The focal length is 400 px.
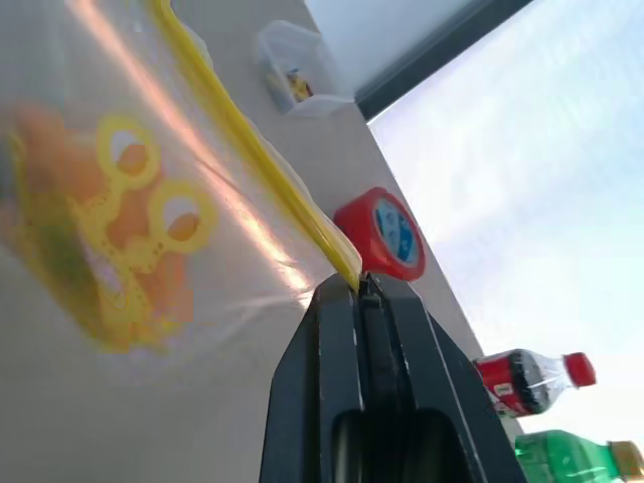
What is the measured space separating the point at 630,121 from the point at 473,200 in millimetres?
276

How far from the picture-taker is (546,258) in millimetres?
733

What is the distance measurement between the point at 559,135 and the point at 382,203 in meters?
0.45

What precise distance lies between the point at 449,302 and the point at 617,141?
1.287 ft

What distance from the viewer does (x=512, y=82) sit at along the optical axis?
722 mm

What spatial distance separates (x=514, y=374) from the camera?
40.2cm

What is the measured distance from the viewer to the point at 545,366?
0.40 metres

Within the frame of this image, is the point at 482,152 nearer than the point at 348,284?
No

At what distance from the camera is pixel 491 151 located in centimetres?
76.1

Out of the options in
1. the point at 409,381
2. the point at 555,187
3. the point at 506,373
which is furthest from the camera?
the point at 555,187

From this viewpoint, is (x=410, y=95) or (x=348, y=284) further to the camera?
(x=410, y=95)

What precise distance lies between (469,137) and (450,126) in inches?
1.82

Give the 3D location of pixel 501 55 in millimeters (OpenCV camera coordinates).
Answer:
(343, -351, 727)

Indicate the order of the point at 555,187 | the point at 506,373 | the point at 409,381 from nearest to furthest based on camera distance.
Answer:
the point at 409,381
the point at 506,373
the point at 555,187

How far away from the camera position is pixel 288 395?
62 mm

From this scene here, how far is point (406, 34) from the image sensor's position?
2.689 feet

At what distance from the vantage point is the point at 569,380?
381 mm

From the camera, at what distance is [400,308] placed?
0.240 ft

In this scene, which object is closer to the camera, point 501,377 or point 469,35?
point 501,377

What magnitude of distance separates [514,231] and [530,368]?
424 millimetres

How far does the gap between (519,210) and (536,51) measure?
283 millimetres

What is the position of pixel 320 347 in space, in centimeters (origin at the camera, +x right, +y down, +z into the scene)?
(0.1, 1.7, 6.6)

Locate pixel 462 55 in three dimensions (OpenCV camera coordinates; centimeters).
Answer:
(28.5, -37.0, 76.9)
